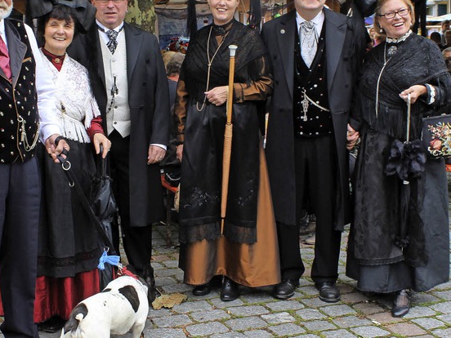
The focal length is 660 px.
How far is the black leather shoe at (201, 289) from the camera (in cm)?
429.3
